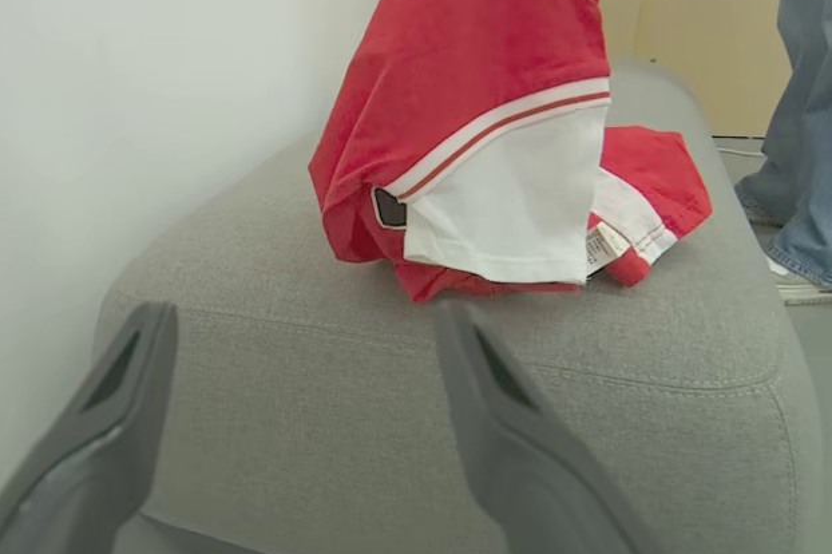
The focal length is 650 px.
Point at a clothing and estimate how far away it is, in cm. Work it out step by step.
Location: (452, 169)
Edges: (369, 23), (605, 47)
Span in pixels = √((605 − 369)² + (47 − 23)²) = 237 px
Physical span ≈ 14.2 cm
Depth = focal length × physical span / span in pixels = 650 × 14.2 / 237 = 38.9 cm
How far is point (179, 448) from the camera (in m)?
0.57
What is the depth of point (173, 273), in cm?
57.6
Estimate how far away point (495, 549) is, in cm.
47.5
